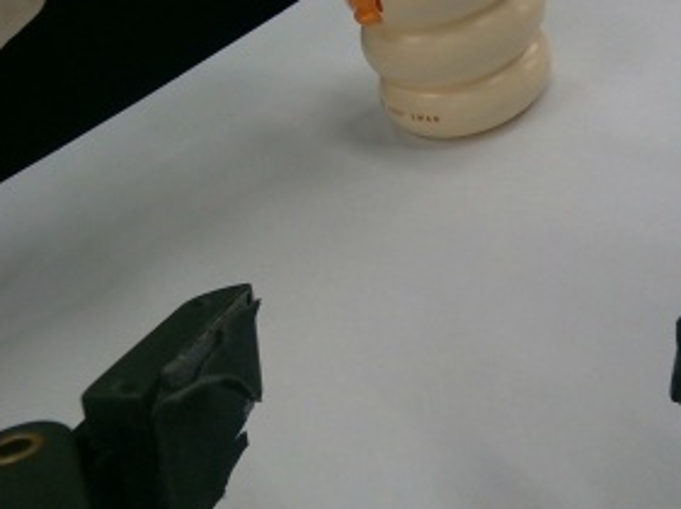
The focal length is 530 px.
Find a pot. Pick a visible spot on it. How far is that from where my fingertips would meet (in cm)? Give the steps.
Where the fingertips would meet: pixel (457, 321), depth ≈ 11.2 cm
Pot: pixel (461, 64), depth ≈ 26.3 cm
Ahead = object depth - fingertip depth = 26.3 - 11.2 = 15.1 cm
Right of the fingertips ≈ 1.4 cm
Down from the fingertips ≈ -12.0 cm
Straight-line distance = √(ahead² + right² + down²) = √(15.1² + 1.4² + (-12.0)²) = 19.3 cm
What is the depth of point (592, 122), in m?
0.281
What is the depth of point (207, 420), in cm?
7.8
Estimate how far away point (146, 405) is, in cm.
6.6
